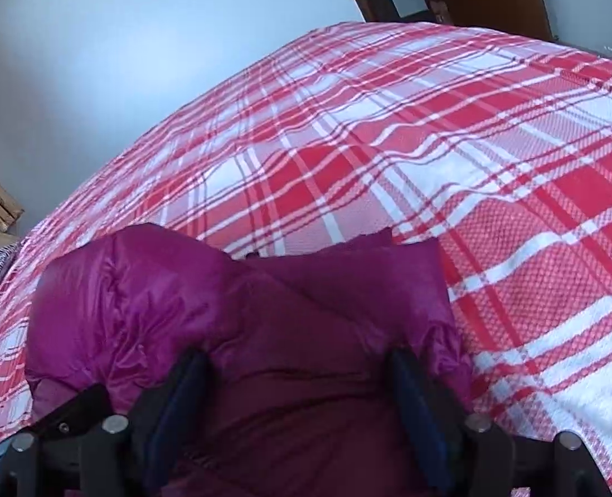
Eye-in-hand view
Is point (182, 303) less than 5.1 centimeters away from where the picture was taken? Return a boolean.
false
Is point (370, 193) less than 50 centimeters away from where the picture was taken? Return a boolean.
true
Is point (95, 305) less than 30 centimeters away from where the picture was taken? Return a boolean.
true
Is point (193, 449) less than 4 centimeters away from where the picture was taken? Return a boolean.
false
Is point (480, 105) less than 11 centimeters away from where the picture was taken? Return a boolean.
false
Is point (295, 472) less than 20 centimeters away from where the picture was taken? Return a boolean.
true
